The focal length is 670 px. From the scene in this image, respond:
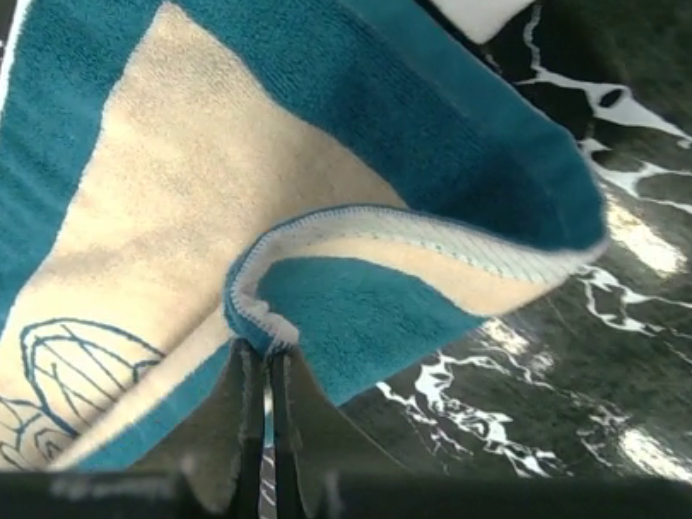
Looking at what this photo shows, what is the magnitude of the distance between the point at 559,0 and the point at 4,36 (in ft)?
0.700

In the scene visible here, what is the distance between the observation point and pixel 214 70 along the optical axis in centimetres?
22.9

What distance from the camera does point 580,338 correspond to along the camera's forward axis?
24.9cm

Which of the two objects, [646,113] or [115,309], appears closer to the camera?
[646,113]

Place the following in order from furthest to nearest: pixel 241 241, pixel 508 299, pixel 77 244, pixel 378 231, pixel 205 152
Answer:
pixel 77 244
pixel 241 241
pixel 205 152
pixel 508 299
pixel 378 231

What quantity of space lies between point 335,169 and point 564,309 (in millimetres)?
94

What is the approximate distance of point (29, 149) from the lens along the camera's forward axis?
0.296 meters

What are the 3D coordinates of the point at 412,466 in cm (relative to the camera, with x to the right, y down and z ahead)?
(3.3, 10.4, 33.9)

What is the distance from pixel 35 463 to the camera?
0.550 m

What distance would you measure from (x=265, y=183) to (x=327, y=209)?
0.086 metres

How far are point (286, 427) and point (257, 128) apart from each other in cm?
16.2

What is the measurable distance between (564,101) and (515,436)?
156 millimetres

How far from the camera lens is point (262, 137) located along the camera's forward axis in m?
0.240

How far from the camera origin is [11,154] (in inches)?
12.00

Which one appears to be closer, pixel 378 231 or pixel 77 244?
pixel 378 231

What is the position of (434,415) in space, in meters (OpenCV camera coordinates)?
(0.039, 0.071, 0.307)

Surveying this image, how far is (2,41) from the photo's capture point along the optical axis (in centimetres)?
26.5

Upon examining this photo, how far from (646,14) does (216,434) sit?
6.00 inches

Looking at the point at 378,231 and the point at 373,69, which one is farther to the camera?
the point at 373,69

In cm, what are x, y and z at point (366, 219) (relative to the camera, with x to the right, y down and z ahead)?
(0.5, -1.0, 17.7)

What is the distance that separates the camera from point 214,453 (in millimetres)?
83

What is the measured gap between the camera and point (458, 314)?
21.9cm

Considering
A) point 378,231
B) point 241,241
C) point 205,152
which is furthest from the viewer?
point 241,241
